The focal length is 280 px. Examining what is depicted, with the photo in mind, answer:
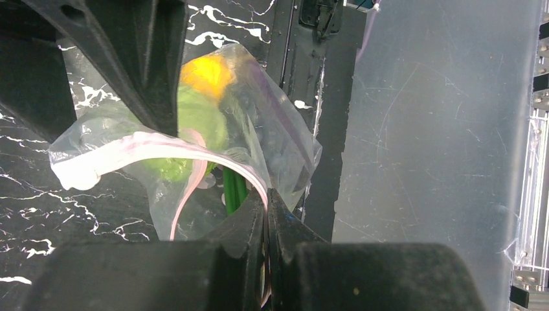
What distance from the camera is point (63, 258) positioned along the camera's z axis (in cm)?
3.2

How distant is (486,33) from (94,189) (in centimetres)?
73.7

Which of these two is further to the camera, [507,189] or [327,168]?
[507,189]

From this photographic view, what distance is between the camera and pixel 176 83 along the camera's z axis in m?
0.165

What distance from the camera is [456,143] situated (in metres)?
0.518

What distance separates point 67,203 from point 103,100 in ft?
0.496

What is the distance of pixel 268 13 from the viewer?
443 mm

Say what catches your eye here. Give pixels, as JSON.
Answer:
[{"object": "pink zipper", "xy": [149, 146]}]

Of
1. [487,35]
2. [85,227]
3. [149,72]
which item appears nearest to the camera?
[149,72]

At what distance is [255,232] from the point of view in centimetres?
8.6

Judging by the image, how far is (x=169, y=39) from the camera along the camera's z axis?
0.159 metres

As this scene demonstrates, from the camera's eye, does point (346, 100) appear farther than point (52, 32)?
Yes

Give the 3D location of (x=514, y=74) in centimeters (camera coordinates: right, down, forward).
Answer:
(48.7, -16.6, 54.9)

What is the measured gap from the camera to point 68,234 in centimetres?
37.9

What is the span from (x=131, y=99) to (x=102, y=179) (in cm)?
30.2

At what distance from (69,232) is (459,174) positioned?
0.648m

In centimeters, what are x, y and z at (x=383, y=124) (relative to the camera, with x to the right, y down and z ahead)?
(19.8, -5.8, 48.3)

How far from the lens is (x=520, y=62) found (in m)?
0.552
